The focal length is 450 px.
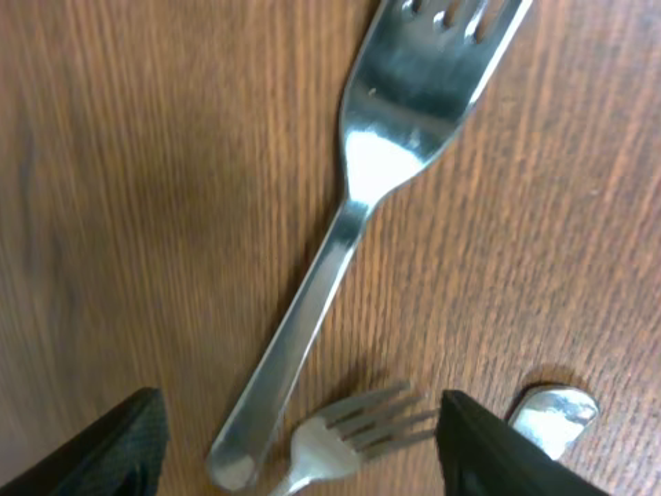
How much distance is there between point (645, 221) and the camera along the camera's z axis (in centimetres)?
10.4

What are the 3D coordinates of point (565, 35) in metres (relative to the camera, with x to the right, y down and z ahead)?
(0.046, -0.042, 0.092)

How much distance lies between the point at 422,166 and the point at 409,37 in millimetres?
28

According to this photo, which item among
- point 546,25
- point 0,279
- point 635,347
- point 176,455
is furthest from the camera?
point 176,455

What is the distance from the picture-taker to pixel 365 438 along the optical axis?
14.4cm

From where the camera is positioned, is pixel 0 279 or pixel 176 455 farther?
pixel 176 455

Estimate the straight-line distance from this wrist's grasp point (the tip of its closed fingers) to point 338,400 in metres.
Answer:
0.048

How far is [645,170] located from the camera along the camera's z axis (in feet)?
0.326

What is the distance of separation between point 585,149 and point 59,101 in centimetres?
12.9

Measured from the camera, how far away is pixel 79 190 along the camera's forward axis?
0.408ft

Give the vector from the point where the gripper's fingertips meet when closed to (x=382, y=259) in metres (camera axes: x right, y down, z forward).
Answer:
(0.021, -0.031, 0.023)

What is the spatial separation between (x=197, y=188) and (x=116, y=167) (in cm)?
2.4

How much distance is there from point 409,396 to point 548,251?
5.7 centimetres

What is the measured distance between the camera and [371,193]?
4.32 inches

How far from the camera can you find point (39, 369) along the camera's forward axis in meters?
0.158

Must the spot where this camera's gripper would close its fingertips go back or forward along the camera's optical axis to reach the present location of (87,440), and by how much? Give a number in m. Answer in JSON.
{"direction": "back", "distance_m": 0.028}

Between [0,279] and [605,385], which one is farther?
[0,279]

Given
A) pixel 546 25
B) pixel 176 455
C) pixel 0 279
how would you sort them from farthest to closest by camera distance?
pixel 176 455
pixel 0 279
pixel 546 25

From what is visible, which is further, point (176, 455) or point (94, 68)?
point (176, 455)

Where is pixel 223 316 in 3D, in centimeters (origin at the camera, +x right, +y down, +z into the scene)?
(-3.3, 2.1, 13.4)

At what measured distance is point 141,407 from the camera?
0.080 meters

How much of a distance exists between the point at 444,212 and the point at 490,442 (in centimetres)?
5.5

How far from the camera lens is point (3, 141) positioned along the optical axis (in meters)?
0.122

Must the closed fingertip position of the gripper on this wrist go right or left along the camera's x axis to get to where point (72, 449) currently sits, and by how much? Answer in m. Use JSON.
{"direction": "left", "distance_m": 0.031}

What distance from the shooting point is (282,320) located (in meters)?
0.130

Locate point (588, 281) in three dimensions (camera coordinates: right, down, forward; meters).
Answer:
(0.062, 0.008, 0.112)

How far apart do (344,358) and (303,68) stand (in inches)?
3.18
